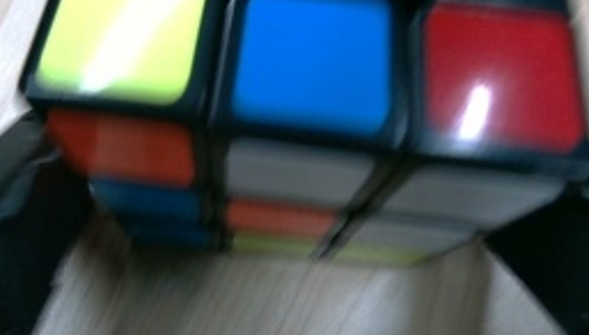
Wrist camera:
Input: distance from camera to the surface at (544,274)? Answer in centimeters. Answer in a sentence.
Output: The camera is separated from the surface at (544,274) by 7.4 centimeters.
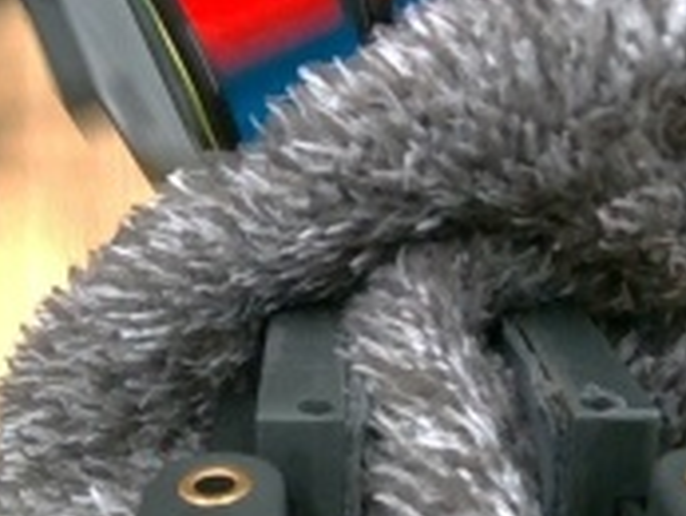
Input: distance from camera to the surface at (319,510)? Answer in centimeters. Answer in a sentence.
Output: The camera is separated from the surface at (319,510) by 7.2 centimeters.
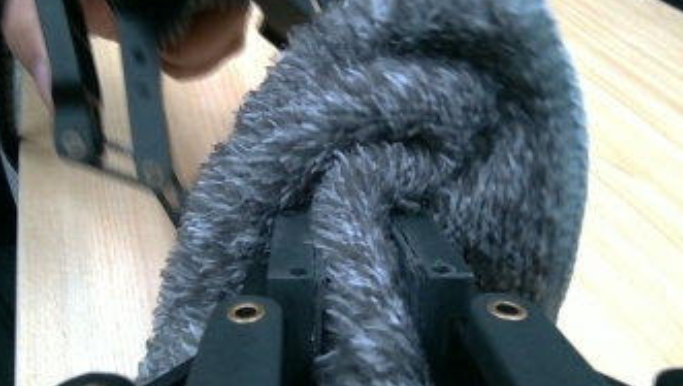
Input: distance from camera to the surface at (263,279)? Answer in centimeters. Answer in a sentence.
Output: The camera is separated from the surface at (263,279) by 8.4 centimeters.
